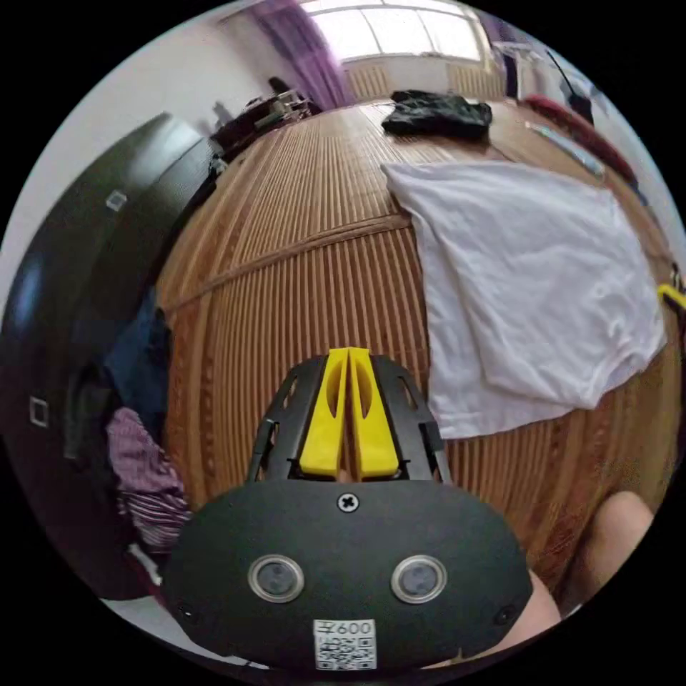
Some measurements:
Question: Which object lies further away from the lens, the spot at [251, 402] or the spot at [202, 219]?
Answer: the spot at [202, 219]

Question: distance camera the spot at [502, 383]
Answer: 167 millimeters

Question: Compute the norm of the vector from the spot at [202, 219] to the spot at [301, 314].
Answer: 606 millimeters

